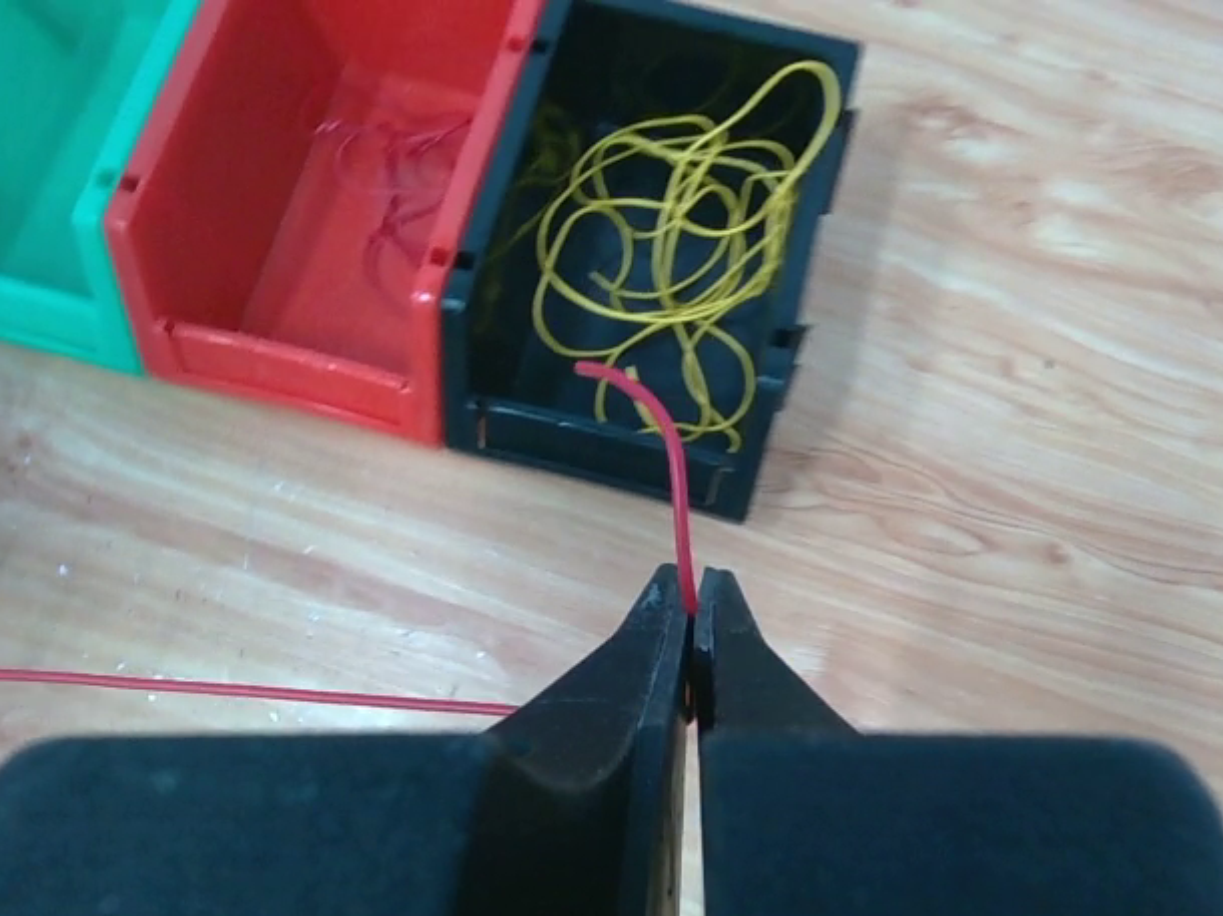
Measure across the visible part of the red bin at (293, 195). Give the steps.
Actual size ~ 12.0 cm
Opposite edges: (140, 141), (466, 217)
Apparent size = sqrt((466 - 140)**2 + (217 - 141)**2) = 335 px
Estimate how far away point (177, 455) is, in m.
0.359
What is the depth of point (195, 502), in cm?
35.4
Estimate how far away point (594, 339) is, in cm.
37.1
